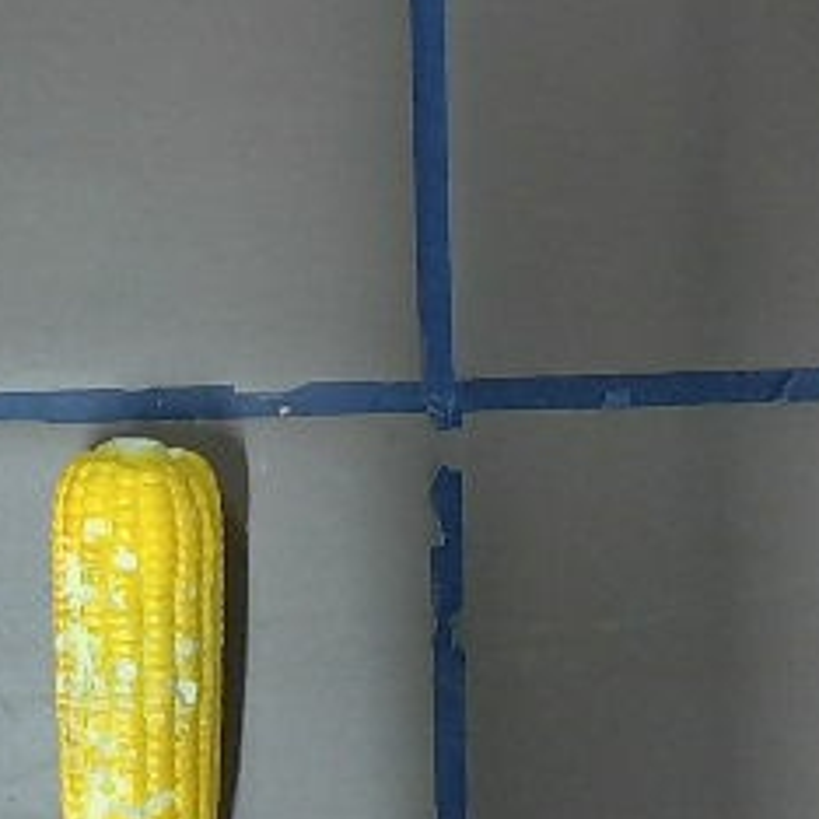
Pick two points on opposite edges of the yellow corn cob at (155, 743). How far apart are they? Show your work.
True size ≈ 4.5 cm
Edge pixels: (61, 743), (218, 743)
Size in pixels = 218 - 61 = 157 px
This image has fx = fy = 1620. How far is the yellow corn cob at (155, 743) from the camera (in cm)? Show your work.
Distance = focal length * true size / size in pixels = 1620 * 4.5 / 157 = 46.4 cm
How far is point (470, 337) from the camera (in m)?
0.488
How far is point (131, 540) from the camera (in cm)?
44.7
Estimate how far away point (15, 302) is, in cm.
49.1
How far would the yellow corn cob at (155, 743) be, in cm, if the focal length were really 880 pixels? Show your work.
Distance = focal length * true size / size in pixels = 880 * 4.5 / 157 = 25.2 cm
